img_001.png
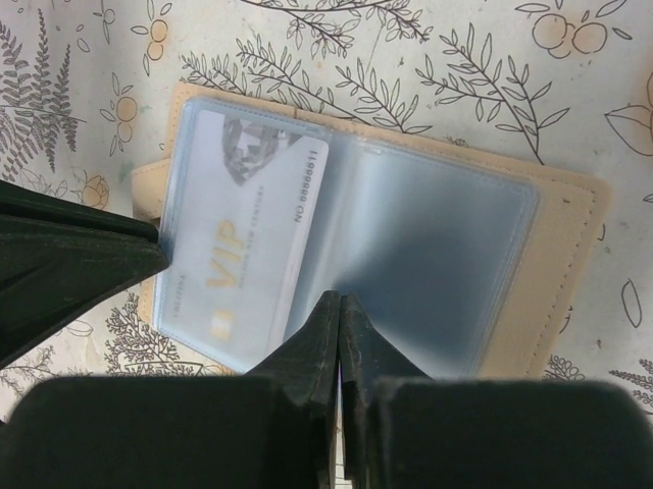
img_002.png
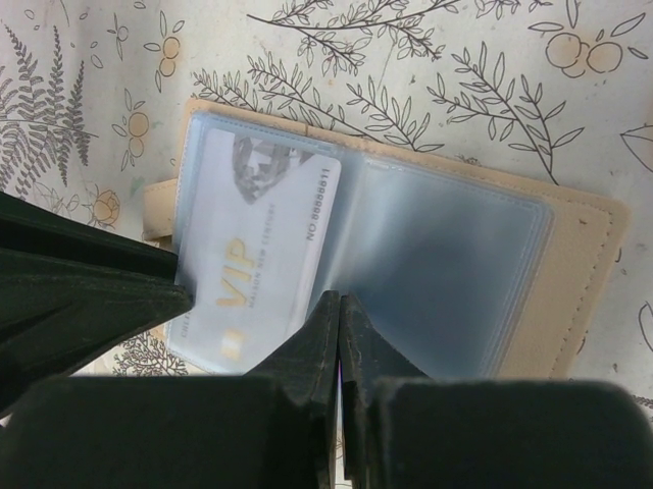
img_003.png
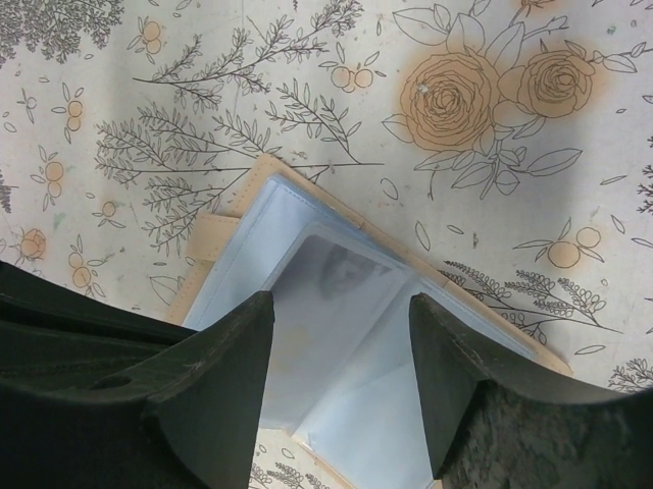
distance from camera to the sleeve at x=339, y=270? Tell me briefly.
Maybe 171 mm.
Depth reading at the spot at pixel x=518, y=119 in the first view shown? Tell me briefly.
Maybe 127 mm.
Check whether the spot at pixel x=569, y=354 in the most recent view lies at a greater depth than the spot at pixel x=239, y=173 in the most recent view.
no
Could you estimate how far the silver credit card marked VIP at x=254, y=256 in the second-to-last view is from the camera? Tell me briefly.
Somewhere near 159 mm.
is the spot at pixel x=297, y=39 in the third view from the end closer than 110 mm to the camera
no
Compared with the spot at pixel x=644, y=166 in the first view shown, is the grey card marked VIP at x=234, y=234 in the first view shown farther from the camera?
yes
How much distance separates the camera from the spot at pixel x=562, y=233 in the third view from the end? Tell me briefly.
Approximately 123 mm.
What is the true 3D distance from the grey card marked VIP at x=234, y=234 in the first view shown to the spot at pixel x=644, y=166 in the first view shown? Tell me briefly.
Somewhere around 129 mm.
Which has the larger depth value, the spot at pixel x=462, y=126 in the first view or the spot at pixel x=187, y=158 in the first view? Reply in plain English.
Looks like the spot at pixel x=187, y=158 in the first view.
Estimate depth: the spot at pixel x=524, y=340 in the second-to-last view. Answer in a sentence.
The spot at pixel x=524, y=340 in the second-to-last view sits about 127 mm away.
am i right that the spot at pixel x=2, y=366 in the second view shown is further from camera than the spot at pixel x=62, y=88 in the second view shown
no
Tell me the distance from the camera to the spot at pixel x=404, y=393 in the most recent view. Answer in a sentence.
Its depth is about 192 mm.
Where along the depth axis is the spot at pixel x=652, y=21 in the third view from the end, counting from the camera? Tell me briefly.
Roughly 110 mm.
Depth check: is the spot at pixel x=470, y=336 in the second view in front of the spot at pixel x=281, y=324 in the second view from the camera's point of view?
yes
